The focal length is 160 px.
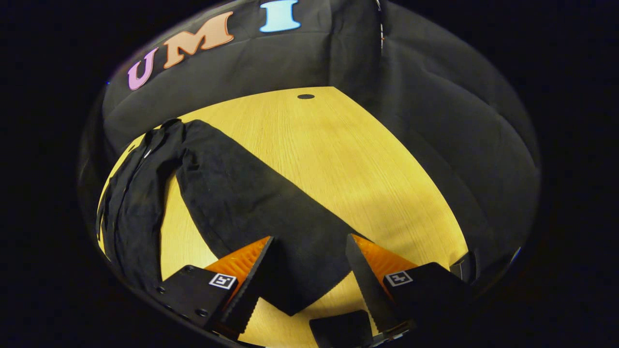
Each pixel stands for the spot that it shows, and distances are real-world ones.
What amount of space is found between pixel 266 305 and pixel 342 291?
77 millimetres

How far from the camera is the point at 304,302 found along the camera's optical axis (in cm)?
11.4

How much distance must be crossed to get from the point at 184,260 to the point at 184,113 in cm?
75.3

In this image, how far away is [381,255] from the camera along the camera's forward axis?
0.097 metres

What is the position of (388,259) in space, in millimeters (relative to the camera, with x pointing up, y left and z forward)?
(-56, -57, 91)

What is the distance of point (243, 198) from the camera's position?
0.626ft

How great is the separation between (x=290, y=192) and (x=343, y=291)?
0.477 feet

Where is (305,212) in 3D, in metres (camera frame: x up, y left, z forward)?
(-0.031, 0.000, 0.181)

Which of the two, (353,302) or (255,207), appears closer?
(353,302)

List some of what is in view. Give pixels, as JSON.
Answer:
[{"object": "table", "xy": [338, 154]}]

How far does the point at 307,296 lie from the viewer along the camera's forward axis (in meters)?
0.118

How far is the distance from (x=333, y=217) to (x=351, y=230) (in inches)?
1.07

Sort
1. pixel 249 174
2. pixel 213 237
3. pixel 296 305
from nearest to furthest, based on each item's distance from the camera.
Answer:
pixel 296 305
pixel 213 237
pixel 249 174

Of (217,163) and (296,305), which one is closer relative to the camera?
(296,305)

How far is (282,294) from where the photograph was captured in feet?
0.387

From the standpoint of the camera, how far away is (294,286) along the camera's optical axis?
125mm

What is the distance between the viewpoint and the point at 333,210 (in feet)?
0.609

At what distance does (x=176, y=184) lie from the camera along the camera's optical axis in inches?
8.63
